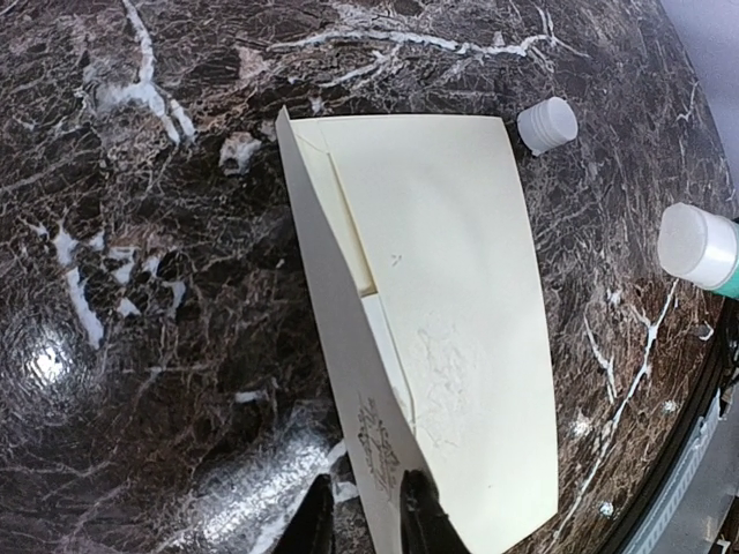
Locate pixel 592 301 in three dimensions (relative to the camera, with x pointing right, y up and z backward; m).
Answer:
(0.133, -0.013, -0.200)

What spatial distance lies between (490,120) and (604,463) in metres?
0.224

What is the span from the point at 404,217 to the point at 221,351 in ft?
0.270

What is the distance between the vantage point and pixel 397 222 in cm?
14.8

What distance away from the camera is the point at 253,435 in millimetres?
124

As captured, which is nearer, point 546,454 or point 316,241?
point 316,241

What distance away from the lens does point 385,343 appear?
0.142m

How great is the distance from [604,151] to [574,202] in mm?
59

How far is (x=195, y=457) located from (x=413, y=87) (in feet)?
0.547

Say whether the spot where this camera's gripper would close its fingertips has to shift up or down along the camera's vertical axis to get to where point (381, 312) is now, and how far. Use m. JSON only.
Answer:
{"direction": "up", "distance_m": 0.042}

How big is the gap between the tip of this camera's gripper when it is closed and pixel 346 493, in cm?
5.2

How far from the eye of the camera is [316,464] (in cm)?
13.2

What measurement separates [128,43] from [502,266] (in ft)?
0.584

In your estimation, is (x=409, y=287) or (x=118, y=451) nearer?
(x=118, y=451)

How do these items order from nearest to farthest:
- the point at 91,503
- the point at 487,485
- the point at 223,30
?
1. the point at 91,503
2. the point at 223,30
3. the point at 487,485

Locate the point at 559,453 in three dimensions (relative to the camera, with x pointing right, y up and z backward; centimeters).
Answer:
(11.1, -9.7, -18.7)

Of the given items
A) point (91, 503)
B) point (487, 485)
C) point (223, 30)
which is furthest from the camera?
point (487, 485)

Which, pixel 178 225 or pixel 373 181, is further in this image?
pixel 373 181

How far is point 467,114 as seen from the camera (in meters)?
0.167

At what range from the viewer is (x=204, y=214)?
12.1 centimetres

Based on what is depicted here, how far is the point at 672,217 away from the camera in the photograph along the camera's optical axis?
8.5 centimetres

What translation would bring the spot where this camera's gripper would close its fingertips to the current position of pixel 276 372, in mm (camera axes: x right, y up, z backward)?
(-30, 23, -36)

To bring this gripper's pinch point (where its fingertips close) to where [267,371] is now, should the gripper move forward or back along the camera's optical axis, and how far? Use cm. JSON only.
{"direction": "forward", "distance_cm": 3.5}

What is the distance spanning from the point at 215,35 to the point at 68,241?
90 millimetres

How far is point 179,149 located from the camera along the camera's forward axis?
0.385ft

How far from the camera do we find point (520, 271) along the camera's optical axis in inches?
6.87

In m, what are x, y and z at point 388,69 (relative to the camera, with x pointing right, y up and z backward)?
(0.012, 0.088, -0.151)
